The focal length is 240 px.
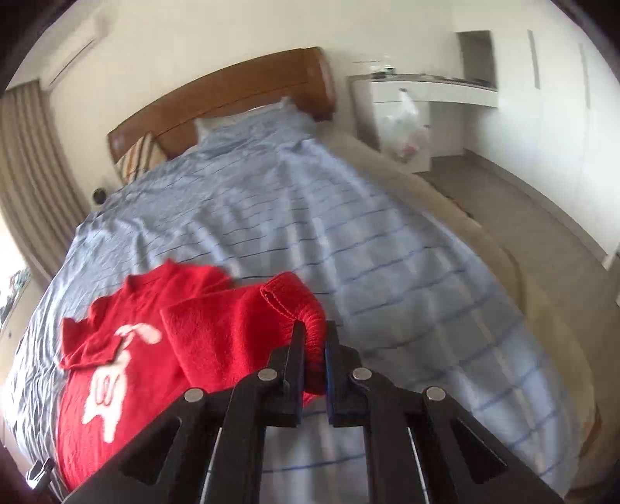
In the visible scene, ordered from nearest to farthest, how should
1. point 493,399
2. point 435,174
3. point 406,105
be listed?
point 493,399 → point 406,105 → point 435,174

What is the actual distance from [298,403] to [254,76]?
5.907 feet

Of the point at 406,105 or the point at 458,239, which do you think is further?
the point at 406,105

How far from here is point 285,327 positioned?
0.15 metres

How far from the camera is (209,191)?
71.4 centimetres

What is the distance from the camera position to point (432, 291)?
25.1cm

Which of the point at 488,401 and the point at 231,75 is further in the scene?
the point at 231,75

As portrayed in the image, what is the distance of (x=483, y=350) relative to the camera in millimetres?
186

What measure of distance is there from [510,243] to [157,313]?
1.49 m

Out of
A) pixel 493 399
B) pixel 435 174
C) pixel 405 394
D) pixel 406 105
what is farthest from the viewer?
pixel 435 174

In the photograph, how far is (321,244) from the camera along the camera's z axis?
0.36 m

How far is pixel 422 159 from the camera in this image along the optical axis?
1.43 meters

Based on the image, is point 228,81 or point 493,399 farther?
point 228,81

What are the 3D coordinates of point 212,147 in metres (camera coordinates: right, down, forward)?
(-0.568, -0.675, 1.148)

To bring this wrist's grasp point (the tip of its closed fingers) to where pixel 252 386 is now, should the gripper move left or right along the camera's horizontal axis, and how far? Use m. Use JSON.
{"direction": "left", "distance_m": 0.020}

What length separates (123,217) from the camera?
2.698ft

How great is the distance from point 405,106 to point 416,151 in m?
0.32

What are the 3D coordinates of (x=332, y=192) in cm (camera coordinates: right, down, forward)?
(3.8, -14.5, 45.6)

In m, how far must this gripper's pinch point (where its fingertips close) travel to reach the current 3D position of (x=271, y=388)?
0.06

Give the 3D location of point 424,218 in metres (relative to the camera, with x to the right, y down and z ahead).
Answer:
(0.178, -0.078, 0.348)

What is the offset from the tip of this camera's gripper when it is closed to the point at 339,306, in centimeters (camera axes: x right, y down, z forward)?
(3.0, 1.0, 14.9)

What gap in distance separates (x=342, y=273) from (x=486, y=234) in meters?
0.30

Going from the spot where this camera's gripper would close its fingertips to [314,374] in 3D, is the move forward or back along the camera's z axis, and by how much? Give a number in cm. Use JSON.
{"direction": "back", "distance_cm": 4.1}

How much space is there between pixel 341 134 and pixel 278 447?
4.171 ft

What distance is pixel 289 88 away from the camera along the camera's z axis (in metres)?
1.30

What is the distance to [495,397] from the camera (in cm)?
14.5

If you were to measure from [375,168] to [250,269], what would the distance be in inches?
20.72
